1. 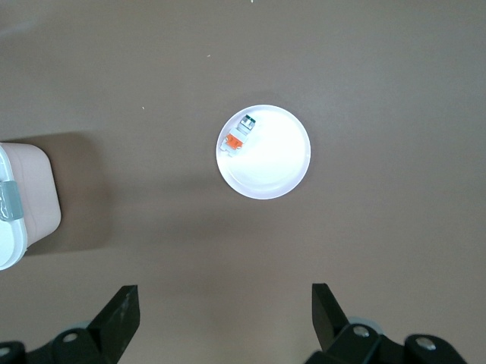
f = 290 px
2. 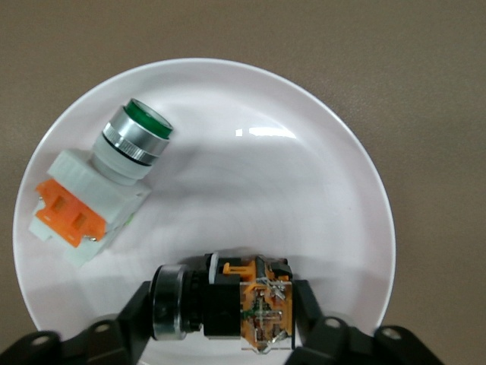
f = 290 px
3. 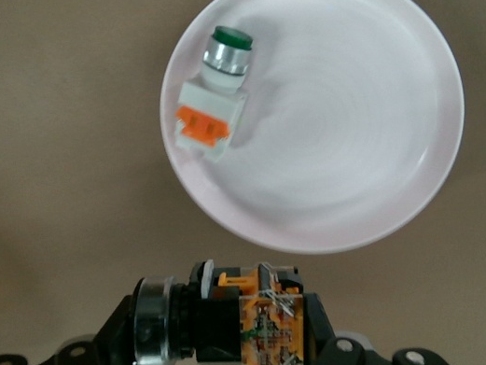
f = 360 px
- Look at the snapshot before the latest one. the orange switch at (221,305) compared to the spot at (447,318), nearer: the orange switch at (221,305)
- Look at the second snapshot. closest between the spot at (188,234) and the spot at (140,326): the spot at (140,326)
